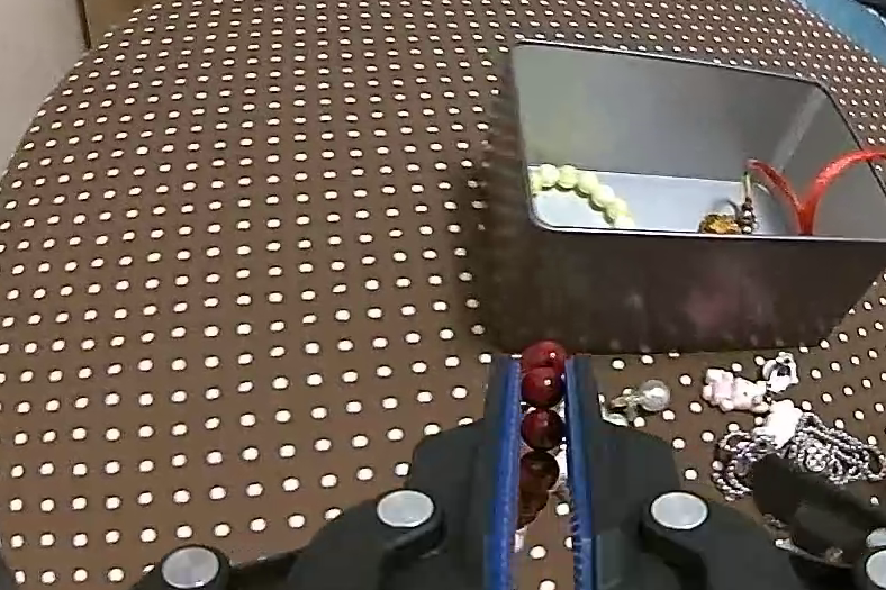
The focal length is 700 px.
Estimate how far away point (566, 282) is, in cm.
21.3
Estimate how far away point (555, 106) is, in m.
0.279
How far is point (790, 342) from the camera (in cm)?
26.6
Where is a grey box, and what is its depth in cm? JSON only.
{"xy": [671, 130], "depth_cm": 29.7}
